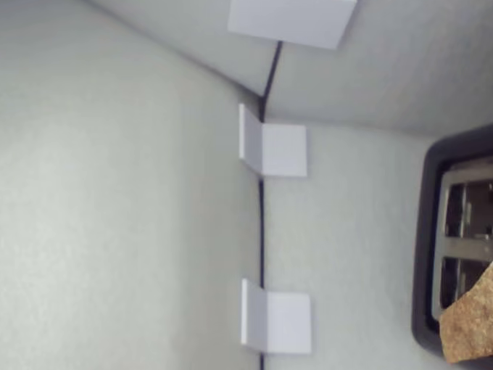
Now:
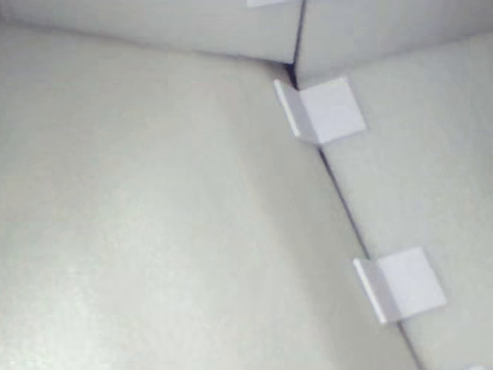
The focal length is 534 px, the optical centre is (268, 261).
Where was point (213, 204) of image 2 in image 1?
[127, 176]
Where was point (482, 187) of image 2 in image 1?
[383, 265]
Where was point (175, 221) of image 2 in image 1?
[82, 173]
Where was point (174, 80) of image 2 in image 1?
[142, 64]
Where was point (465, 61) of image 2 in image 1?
[412, 156]
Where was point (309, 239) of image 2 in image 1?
[207, 243]
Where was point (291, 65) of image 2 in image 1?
[262, 99]
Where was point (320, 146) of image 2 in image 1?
[262, 177]
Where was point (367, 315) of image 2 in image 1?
[234, 333]
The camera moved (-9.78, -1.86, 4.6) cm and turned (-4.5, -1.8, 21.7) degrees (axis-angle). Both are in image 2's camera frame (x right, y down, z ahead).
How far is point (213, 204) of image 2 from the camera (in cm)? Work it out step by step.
Same point in image 1: (127, 176)
Lens distortion: small
Corrected for the turn = (127, 176) rotated by (4.5, 1.8, -21.7) degrees = (114, 190)
Parallax in x = 114 - 213 = -99 px
Pixels from centre = 114 - 268 = -154 px
Depth = (focal length * move right - pixels from centre * move ahead) / parallax = (534 * (-9.78) - (-154) * 4.6) / (-99) = (-5222.52 - (-708.4)) / (-99) = -4514.12 / (-99) = 45.6 cm
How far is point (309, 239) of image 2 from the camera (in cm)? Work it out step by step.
Same point in image 1: (207, 243)
Lens distortion: small
Corrected for the turn = (207, 243) rotated by (4.5, 1.8, -21.7) degrees = (213, 223)
Parallax in x = 213 - 309 = -96 px
Pixels from centre = 213 - 268 = -55 px
Depth = (focal length * move right - pixels from centre * move ahead) / parallax = (534 * (-9.78) - (-55) * 4.6) / (-96) = (-5222.52 - (-253)) / (-96) = -4969.52 / (-96) = 51.8 cm
